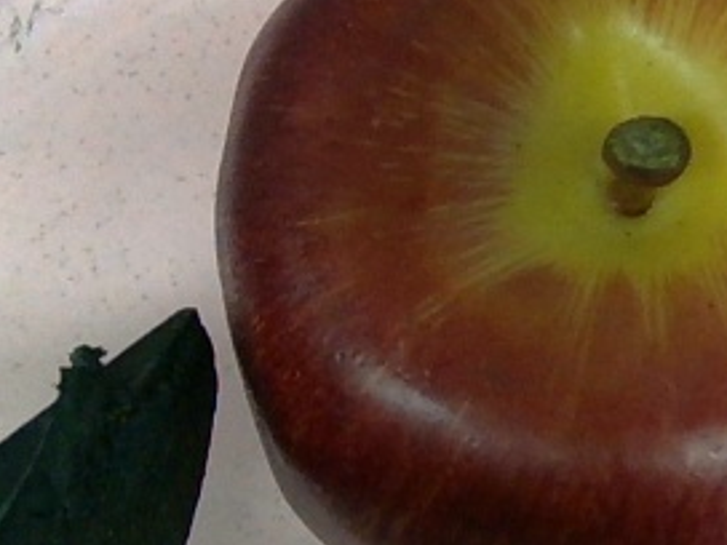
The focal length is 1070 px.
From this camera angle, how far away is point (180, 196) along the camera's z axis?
0.160m

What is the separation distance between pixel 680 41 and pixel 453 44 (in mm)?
19

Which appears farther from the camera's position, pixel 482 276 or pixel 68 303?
pixel 68 303

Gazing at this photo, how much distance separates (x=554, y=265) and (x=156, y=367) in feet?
0.112

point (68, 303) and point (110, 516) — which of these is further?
point (68, 303)

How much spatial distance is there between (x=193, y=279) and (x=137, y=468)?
0.070 metres

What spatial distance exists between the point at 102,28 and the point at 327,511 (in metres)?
0.099

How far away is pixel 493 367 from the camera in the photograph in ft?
0.267

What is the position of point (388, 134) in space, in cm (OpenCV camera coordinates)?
(0.2, -1.1, 8.6)

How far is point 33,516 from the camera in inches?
3.09

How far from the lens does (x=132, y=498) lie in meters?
0.089

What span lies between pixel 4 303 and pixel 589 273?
10.3 centimetres

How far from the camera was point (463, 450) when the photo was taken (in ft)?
0.267

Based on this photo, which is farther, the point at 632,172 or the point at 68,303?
the point at 68,303

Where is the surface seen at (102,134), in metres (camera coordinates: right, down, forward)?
(-0.037, -0.020, 0.163)

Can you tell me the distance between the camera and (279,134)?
0.300 feet

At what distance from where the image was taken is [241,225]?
93 mm

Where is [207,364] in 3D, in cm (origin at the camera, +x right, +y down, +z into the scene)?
(-1.4, 0.8, 10.3)

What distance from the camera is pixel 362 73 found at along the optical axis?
0.088 metres

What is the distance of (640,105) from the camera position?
0.084 m

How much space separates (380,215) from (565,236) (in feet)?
0.048
